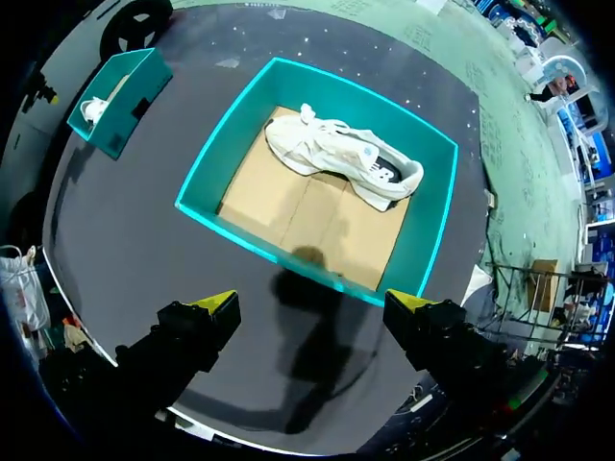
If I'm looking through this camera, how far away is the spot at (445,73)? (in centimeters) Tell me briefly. Estimated at 47.1 cm.
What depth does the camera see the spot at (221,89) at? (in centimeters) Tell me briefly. Maybe 40.4 cm.
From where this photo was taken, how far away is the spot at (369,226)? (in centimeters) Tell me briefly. Its depth is about 38.8 cm.
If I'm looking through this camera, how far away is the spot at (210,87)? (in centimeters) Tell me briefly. It's 40.3 cm away.
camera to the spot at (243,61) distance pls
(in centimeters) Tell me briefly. About 41.7 cm.
